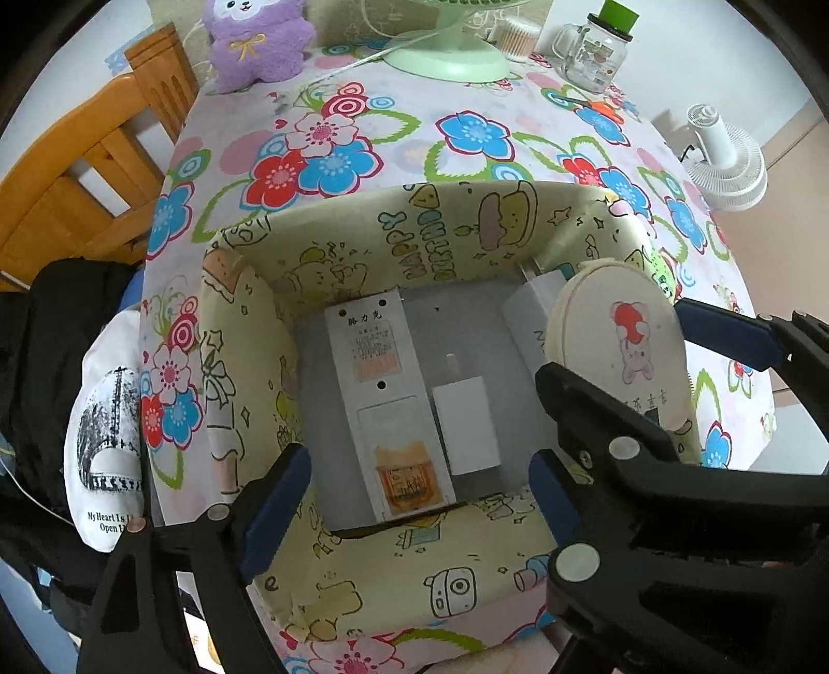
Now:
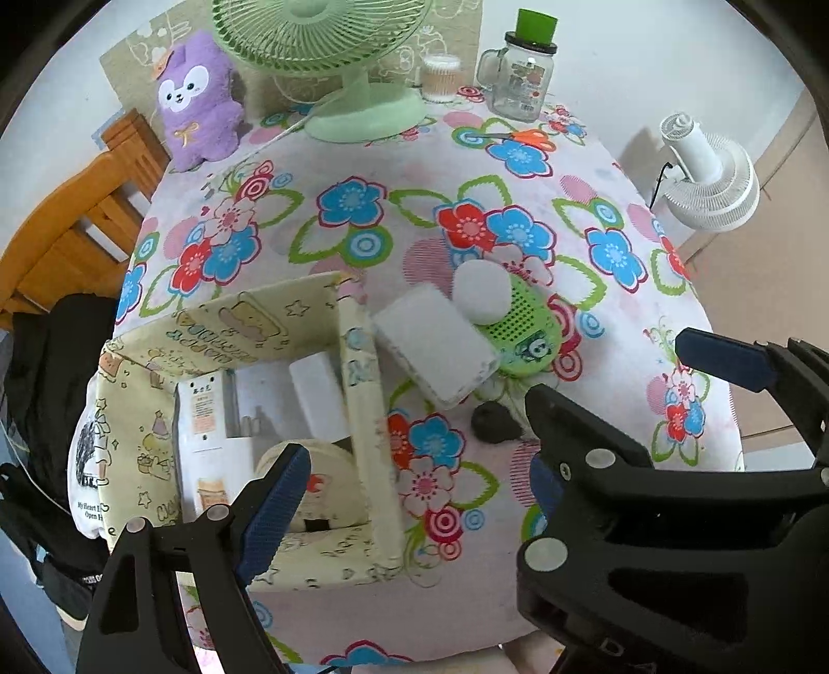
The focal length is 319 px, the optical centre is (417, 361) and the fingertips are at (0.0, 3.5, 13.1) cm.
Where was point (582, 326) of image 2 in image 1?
[681, 276]
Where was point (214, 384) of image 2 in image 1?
[387, 309]
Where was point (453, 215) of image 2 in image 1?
[574, 165]
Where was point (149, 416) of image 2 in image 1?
[275, 364]
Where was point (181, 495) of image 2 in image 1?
[321, 485]
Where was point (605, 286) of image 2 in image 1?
[687, 246]
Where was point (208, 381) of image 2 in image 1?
[374, 306]
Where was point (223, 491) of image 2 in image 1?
[427, 463]
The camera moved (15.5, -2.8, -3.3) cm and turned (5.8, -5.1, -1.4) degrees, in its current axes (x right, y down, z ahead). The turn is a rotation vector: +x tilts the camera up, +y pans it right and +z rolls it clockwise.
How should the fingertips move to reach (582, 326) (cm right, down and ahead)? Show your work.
Match in image 1: (681, 276)
Lens distortion: too large to triangulate
Depth by eye ~ 25.8 cm
Right of the camera ~ 14.8 cm
Down from the camera ~ -3.2 cm
Offset = (right, down, depth) - fingertips = (14.8, -3.2, 25.8) - (0.0, 3.5, 13.1) = (14.8, -6.7, 12.7) cm
Between the fingers? no
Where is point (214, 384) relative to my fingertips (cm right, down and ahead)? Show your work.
Match in image 1: (387, 309)
Lens distortion: too large to triangulate
Depth by eye ~ 20.9 cm
Right of the camera ~ -15.7 cm
Down from the camera ~ 1.7 cm
Offset = (right, down, depth) - fingertips = (-15.7, 1.7, 20.9) - (0.0, 3.5, 13.1) = (-15.7, -1.8, 7.8) cm
Between the fingers? no
